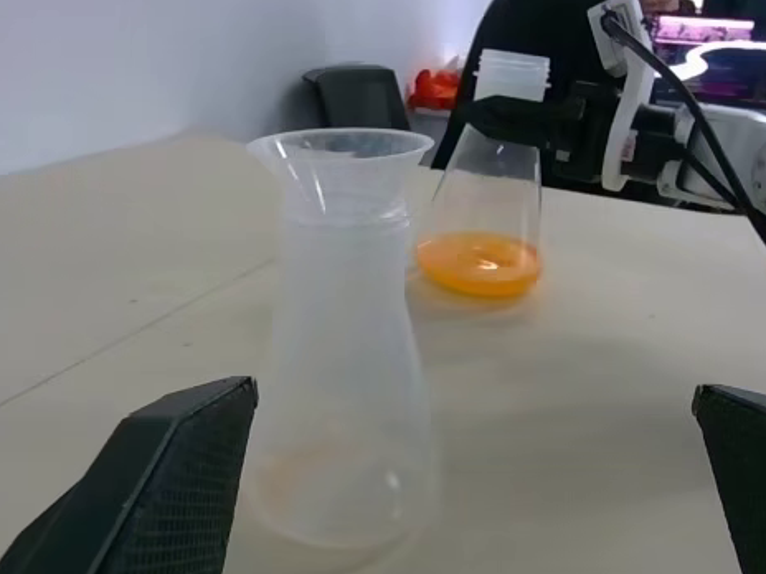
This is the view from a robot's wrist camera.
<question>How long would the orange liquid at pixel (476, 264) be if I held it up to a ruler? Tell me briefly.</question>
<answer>8.3 centimetres, roughly.</answer>
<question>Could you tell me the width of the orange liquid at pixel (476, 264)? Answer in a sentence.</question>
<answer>I'd estimate 4.2 centimetres.</answer>
